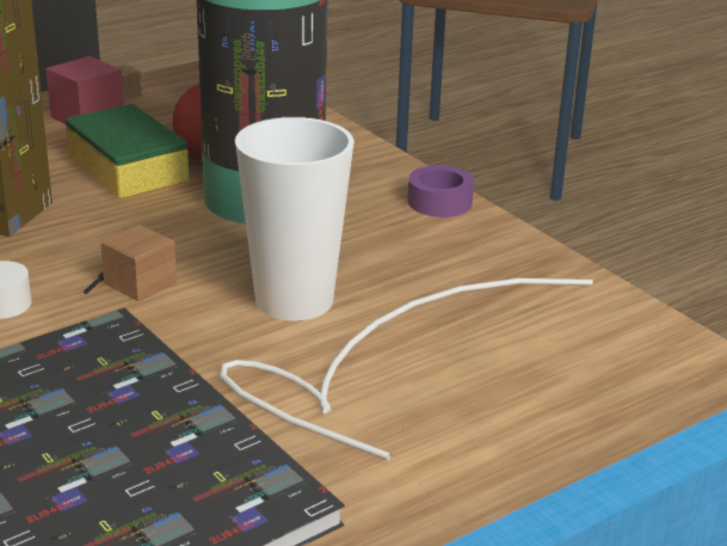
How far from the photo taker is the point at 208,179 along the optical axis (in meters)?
0.872

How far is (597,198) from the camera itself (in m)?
2.934

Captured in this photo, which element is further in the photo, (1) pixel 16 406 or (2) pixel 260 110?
(2) pixel 260 110

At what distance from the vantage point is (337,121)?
1032 millimetres

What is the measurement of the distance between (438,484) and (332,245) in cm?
17.7

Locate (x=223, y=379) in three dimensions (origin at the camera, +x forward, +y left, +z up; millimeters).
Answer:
(695, 79, -60)

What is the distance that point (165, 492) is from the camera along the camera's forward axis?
0.594 m

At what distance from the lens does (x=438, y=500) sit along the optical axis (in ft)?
2.018

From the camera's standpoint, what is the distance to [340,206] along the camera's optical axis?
28.74 inches

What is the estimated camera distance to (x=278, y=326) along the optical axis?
751mm

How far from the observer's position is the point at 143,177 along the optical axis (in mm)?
896

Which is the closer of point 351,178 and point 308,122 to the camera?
point 308,122

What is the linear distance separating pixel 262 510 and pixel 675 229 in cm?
235.5

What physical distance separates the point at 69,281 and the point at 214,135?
143mm

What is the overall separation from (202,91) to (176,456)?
0.314 metres

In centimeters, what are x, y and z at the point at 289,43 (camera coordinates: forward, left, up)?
(80.5, 4.8, 14.9)

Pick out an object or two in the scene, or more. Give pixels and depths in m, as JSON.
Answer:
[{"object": "cap", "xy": [1, 289], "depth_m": 0.739}, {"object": "cup", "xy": [294, 212], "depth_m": 0.712}, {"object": "block", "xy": [139, 262], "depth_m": 0.758}]

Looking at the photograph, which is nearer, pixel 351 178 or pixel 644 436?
pixel 644 436
